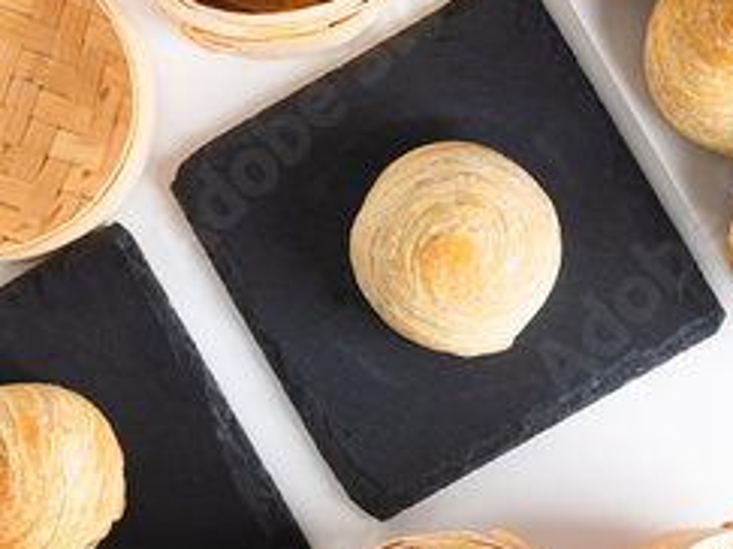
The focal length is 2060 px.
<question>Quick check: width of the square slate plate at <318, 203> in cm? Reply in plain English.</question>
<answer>Best guess: 15.6 cm.</answer>
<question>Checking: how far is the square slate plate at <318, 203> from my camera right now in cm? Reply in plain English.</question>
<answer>Close to 71.7 cm.</answer>
